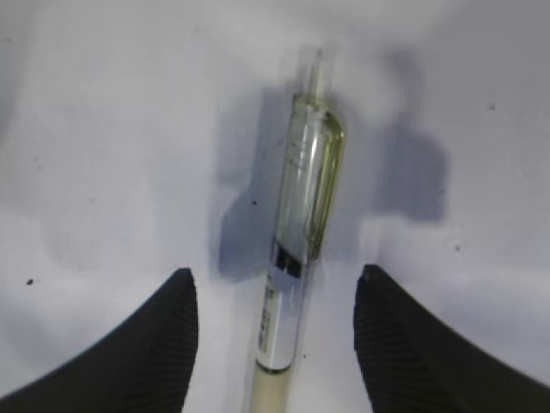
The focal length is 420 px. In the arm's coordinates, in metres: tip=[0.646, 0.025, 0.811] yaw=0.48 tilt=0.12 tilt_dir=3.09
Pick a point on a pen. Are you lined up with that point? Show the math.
Pen: at (296, 249)
Spot straight below the gripper: (273, 270)
Gap right in the picture ≈ 0.007 m
Gap up in the picture ≈ 0.007 m
Picture right, in the arm's axes = (cos(yaw), sin(yaw)) = (cos(0.48), sin(0.48)) = (0.887, 0.462)
Picture up, in the arm's axes = (-sin(yaw), cos(yaw)) = (-0.462, 0.887)
Move = gap right · picture right + gap up · picture up = 0.007 · (0.887, 0.462) + 0.007 · (-0.462, 0.887) = (0.003, 0.009) m
Target = tip + move = (0.646, 0.025) + (0.003, 0.009) = (0.649, 0.034) m
Distance to move = √(0.003² + 0.009²) = 0.009 m
Lined up (within 0.02 m)? 0.009 < 0.02, so yes
